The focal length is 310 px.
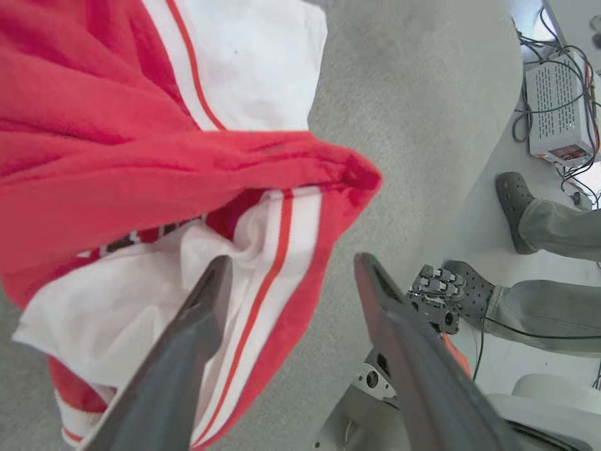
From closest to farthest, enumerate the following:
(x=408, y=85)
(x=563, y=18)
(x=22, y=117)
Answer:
(x=22, y=117)
(x=408, y=85)
(x=563, y=18)

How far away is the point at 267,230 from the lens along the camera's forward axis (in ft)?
0.354

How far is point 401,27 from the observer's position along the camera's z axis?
0.839 ft

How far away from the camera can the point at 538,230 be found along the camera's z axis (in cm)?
92.0

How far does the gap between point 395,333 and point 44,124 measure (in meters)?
0.125

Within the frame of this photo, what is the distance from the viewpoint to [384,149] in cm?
24.3

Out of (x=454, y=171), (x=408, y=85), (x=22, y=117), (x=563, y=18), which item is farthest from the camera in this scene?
(x=563, y=18)

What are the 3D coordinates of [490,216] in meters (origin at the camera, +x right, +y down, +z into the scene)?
(0.582, -0.028, 0.941)

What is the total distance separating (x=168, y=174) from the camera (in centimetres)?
10.2

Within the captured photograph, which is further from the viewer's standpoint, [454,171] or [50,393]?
[454,171]

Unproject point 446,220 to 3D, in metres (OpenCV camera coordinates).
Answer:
(0.147, -0.005, 0.311)

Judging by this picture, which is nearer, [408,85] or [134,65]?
[134,65]

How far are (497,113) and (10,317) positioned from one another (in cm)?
47.5

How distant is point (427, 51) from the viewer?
278 mm

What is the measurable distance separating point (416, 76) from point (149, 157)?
25.2 cm

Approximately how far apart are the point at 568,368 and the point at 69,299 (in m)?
1.586

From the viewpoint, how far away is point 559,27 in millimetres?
1174

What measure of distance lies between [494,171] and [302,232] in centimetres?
106.6

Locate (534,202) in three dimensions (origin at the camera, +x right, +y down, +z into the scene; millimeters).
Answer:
(733, -71, 956)

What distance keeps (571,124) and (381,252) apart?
1.219 m

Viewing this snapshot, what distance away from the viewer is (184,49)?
147 mm

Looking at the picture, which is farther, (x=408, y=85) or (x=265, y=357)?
(x=408, y=85)

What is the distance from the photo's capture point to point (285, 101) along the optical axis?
0.605ft
